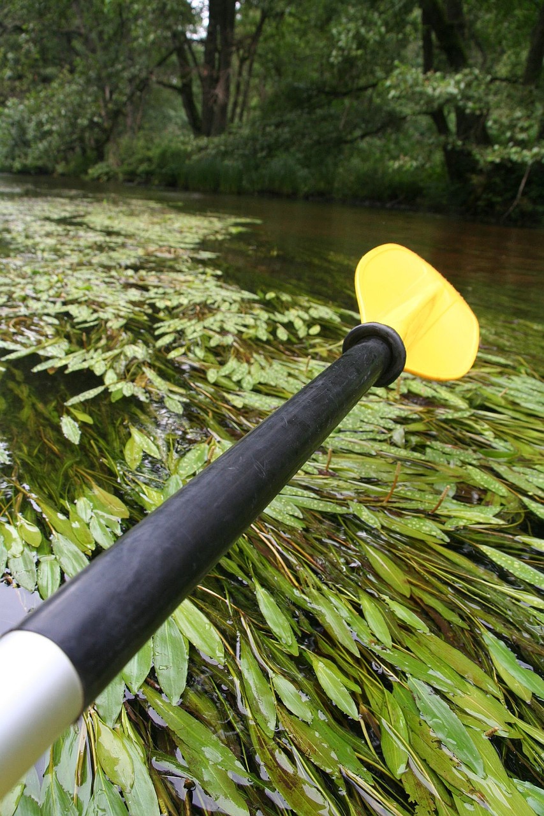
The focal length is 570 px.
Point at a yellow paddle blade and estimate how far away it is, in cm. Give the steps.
Location: (418, 311)
Opposite edges: (368, 252), (468, 370)
Apparent span = √((468 - 368)² + (370 - 252)²) = 155 px
Real span ≈ 18.7 cm
Distance from the camera = focal length × real span / apparent span = 570 × 18.7 / 155 = 68.8 cm
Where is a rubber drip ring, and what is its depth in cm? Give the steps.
Location: (390, 343)
Opposite edges: (360, 325), (401, 373)
Apparent span = √((401 - 360)² + (373 - 325)²) = 63 px
Real span ≈ 5.6 cm
Distance from the camera = focal length × real span / apparent span = 570 × 5.6 / 63 = 50.7 cm
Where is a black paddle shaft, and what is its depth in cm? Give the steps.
Location: (204, 520)
Opposite edges: (67, 653), (393, 334)
Apparent span = √((393 - 67)² + (653 - 334)²) = 456 px
Real span ≈ 20.5 cm
Distance from the camera = focal length × real span / apparent span = 570 × 20.5 / 456 = 25.6 cm
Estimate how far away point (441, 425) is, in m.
0.789
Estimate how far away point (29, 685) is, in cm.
19.5
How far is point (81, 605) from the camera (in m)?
0.217
